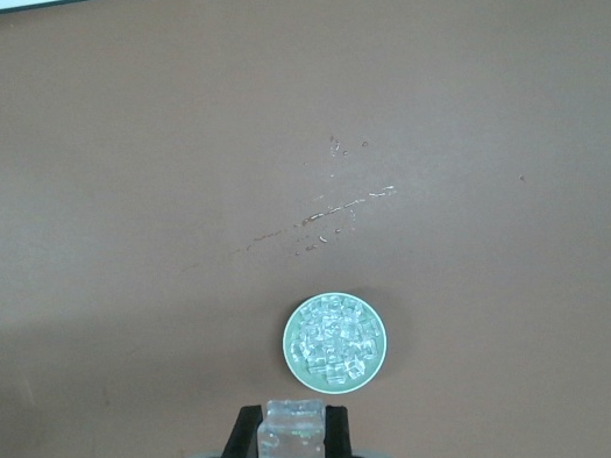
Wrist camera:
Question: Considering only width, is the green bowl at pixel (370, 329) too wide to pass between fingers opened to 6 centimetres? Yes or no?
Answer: yes

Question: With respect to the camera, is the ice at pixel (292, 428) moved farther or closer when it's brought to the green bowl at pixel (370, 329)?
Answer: farther

